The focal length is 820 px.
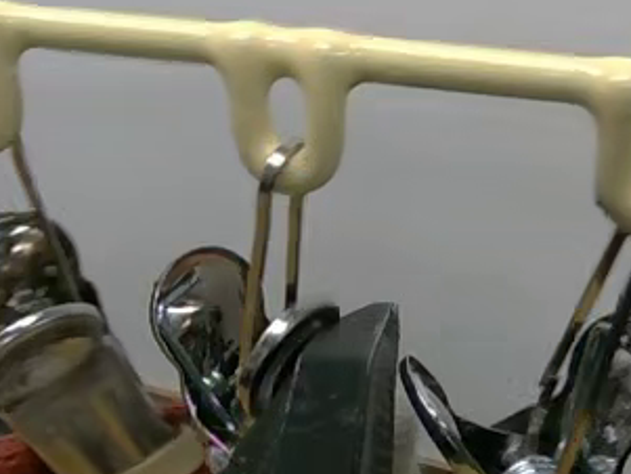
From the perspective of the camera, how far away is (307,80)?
0.099 meters

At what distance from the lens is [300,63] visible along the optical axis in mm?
97

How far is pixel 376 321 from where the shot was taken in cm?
9.1

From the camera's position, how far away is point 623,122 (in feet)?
0.285

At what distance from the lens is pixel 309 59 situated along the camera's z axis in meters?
0.097

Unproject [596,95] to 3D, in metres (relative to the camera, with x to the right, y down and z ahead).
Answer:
(0.031, -0.016, 0.087)

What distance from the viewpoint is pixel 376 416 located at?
77mm

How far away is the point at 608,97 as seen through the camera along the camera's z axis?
0.282ft

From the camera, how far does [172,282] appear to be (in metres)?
0.111

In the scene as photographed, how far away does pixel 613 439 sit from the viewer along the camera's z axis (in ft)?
0.288
